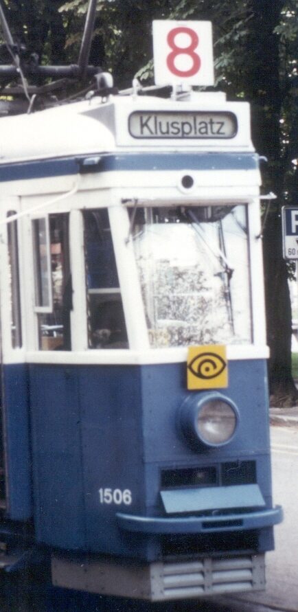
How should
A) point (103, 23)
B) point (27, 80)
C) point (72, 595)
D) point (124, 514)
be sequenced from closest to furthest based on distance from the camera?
point (124, 514) < point (72, 595) < point (27, 80) < point (103, 23)

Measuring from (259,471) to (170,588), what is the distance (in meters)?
0.81

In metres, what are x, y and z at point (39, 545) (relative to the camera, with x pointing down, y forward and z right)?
(1.39, 7.36, -0.63)

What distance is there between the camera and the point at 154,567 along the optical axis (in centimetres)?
667

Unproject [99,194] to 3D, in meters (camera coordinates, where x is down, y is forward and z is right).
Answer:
(-0.60, 6.91, -0.27)

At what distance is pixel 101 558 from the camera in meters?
6.95

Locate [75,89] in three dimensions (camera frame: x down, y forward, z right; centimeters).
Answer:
(-298, 1750, -101)

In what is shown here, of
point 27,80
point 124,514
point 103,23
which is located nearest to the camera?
point 124,514

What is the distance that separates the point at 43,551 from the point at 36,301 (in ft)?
4.84

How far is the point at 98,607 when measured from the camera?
25.4 feet

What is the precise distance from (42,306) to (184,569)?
1675mm

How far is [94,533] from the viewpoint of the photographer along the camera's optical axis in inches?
273

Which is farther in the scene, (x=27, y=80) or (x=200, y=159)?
(x=27, y=80)

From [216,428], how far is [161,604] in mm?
1521

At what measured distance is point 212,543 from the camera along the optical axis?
22.4ft

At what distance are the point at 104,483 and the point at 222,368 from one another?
2.93 ft

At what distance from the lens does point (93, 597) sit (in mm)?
7961

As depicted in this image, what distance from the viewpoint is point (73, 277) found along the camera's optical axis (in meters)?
7.04

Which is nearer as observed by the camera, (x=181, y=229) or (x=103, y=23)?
(x=181, y=229)

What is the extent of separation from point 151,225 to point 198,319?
58 centimetres

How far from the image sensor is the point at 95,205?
6.93m

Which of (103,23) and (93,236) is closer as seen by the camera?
(93,236)

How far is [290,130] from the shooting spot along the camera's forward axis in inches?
760
